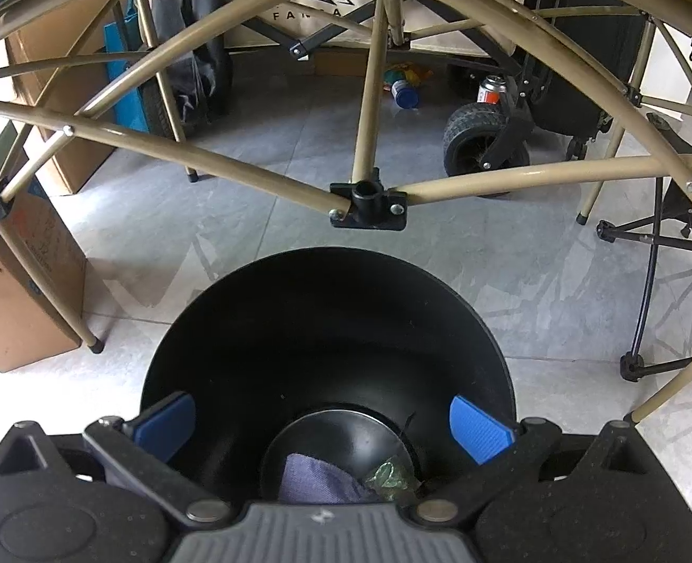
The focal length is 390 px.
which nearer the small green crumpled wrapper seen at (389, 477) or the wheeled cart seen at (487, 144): the small green crumpled wrapper
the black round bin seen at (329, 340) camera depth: 35.1 cm
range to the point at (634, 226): 63.7 cm
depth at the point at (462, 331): 25.0 cm
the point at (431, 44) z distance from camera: 57.3 cm
